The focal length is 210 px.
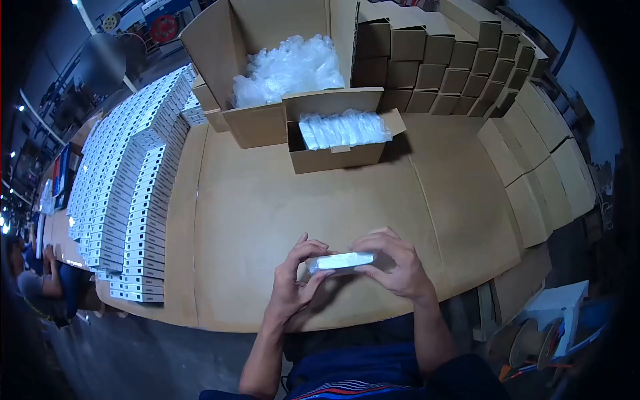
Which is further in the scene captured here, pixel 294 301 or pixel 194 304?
pixel 194 304

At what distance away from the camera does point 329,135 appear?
0.430m

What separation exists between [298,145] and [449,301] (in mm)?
1267

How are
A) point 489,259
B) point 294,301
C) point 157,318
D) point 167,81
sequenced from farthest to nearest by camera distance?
point 167,81 > point 489,259 > point 157,318 > point 294,301

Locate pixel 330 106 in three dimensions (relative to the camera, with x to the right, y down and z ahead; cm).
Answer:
(3.5, -21.5, 43.5)

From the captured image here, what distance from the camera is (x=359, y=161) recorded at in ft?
1.614

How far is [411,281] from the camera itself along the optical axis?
0.859ft

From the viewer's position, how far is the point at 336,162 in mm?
487

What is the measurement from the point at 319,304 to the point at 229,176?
397mm

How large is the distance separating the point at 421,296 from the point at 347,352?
0.252 m

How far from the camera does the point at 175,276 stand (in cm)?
41.8

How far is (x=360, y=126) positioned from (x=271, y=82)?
239 mm

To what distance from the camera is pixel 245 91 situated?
417 mm

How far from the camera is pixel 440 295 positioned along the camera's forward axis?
373mm

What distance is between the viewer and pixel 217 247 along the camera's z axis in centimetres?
44.9

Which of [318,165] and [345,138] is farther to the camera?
[318,165]

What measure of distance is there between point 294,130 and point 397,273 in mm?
378

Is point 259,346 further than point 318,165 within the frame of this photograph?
No

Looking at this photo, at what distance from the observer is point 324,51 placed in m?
0.470

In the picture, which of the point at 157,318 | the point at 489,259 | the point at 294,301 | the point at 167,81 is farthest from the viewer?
the point at 167,81

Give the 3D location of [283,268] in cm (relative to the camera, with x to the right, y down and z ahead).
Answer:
(-4.6, 9.9, 28.6)

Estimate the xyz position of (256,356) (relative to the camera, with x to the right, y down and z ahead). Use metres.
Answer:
(-0.111, 0.294, 0.293)

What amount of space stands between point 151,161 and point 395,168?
2.295ft
